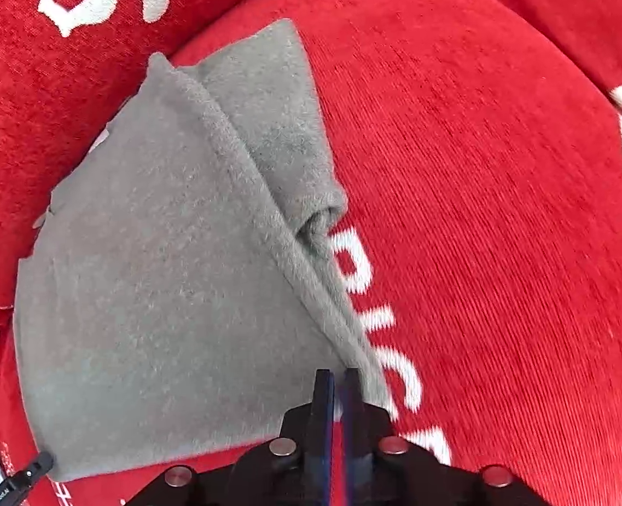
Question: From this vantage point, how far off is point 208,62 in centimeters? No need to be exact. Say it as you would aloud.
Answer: nineteen centimetres

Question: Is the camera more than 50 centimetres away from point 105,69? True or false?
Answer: false

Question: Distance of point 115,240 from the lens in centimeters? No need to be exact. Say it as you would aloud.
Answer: twenty centimetres

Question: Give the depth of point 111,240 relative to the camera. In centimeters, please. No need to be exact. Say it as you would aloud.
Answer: twenty centimetres

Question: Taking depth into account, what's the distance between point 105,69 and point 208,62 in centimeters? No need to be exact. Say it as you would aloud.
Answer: ten centimetres

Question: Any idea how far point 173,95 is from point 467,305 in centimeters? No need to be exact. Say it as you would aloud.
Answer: twenty-one centimetres

